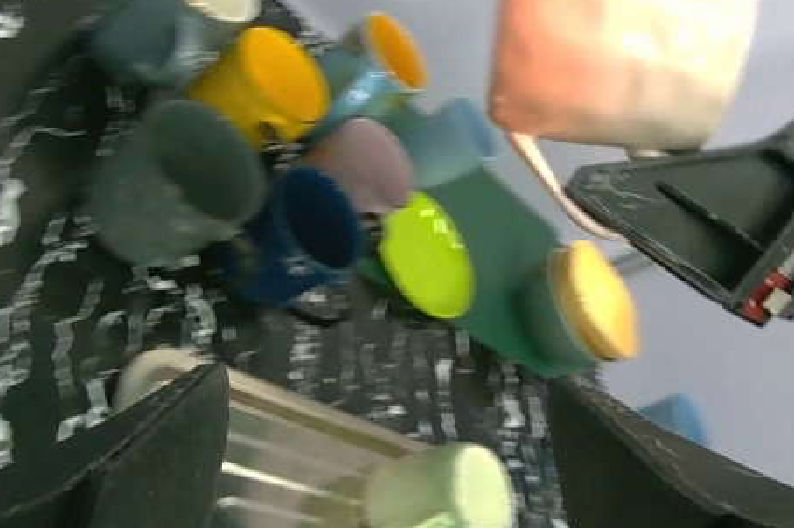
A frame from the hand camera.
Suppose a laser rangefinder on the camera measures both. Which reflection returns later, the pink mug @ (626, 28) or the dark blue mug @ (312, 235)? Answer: The dark blue mug.
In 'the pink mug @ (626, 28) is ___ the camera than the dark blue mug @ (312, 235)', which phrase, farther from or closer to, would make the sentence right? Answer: Closer to.
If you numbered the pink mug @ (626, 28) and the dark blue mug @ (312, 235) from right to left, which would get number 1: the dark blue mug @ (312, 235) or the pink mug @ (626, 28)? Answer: The pink mug.
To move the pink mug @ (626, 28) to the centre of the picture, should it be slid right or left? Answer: Left.
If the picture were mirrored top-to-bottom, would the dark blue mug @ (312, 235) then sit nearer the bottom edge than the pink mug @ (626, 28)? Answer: No.
